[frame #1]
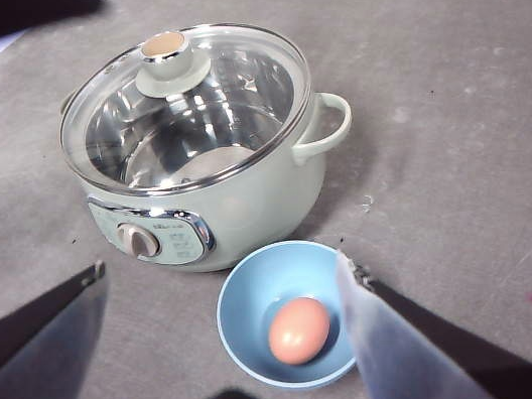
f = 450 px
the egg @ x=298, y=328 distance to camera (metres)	0.354
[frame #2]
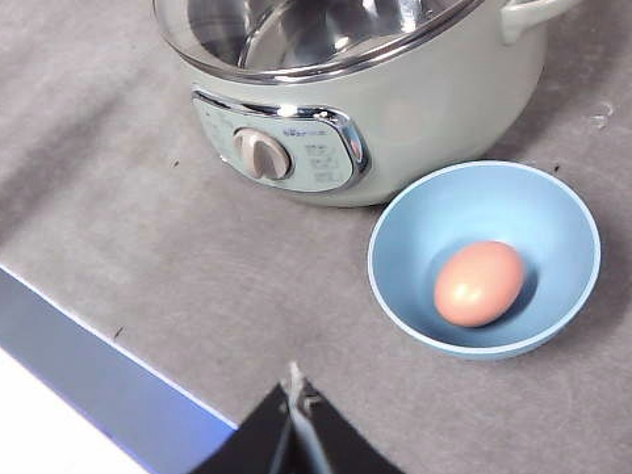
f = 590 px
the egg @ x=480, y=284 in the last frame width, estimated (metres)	0.057
